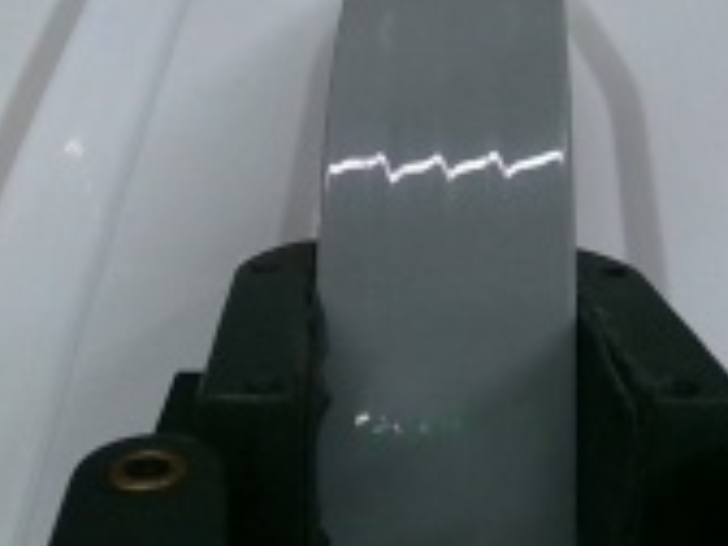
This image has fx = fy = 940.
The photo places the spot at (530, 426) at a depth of 3.5 inches.
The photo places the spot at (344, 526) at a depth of 3.5 inches.
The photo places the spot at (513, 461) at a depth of 3.5 inches.
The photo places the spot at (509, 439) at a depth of 3.5 inches.
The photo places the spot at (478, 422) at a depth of 3.5 inches.
